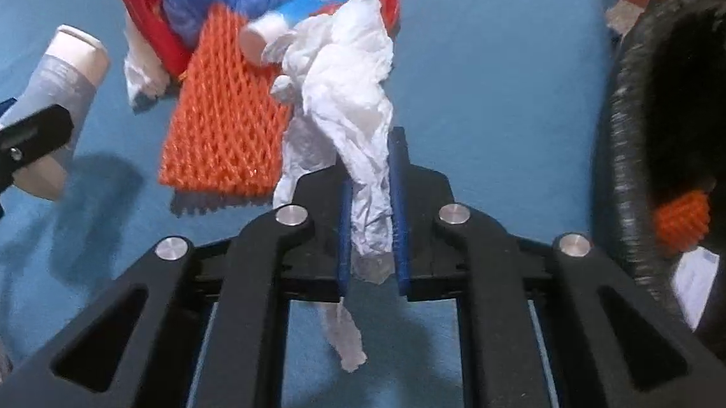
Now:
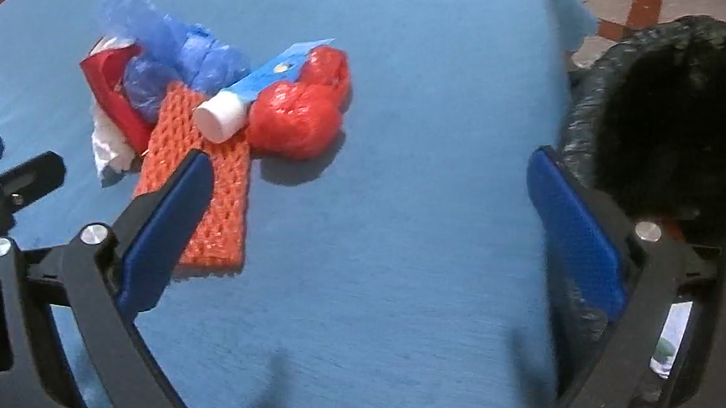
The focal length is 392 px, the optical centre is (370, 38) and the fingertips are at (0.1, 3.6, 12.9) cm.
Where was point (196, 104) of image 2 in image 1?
[239, 26]
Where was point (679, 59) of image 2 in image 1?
[716, 26]
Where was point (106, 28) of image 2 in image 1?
out of view
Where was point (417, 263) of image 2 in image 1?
[469, 198]
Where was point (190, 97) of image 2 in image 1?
[232, 19]
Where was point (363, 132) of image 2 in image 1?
[413, 61]
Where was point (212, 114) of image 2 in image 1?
[258, 35]
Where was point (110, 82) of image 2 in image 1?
[149, 3]
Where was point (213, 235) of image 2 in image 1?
[256, 161]
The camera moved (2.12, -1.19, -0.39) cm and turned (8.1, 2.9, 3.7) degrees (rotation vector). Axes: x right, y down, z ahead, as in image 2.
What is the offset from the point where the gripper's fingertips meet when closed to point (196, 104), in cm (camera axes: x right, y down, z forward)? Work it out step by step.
Match in image 1: (239, 26)
Lens distortion: too large to triangulate
Depth by eye ≈ 24.7 cm
Right of the camera ≈ -11.9 cm
Down from the camera ≈ 4.5 cm
Offset = (right, down, depth) - fingertips = (-11.9, 4.5, 24.7) - (0.1, 3.6, 12.9) = (-12.0, 0.9, 11.8) cm
Between the fingers? no
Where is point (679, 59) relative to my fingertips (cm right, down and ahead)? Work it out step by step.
Match in image 1: (716, 26)
Lens distortion: too large to triangulate
Depth by eye ≈ 23.0 cm
Right of the camera ≈ 23.6 cm
Down from the camera ≈ 1.6 cm
Offset = (right, down, depth) - fingertips = (23.6, 1.6, 23.0) - (0.1, 3.6, 12.9) = (23.5, -2.0, 10.1) cm
Between the fingers? no
